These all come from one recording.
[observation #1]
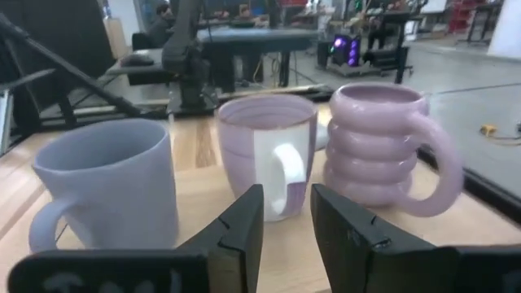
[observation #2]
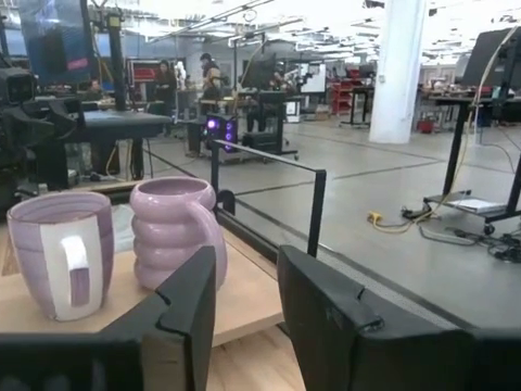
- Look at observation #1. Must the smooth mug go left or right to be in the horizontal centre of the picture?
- Right
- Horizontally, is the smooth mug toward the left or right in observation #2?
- Left
